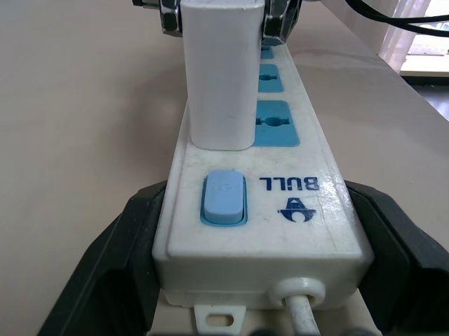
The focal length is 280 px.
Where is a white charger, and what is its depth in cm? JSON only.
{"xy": [219, 74], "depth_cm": 8.4}
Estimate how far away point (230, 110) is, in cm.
9.2
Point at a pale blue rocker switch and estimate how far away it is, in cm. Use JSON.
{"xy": [223, 198], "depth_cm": 7.9}
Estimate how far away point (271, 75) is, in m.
0.151
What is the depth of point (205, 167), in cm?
9.4
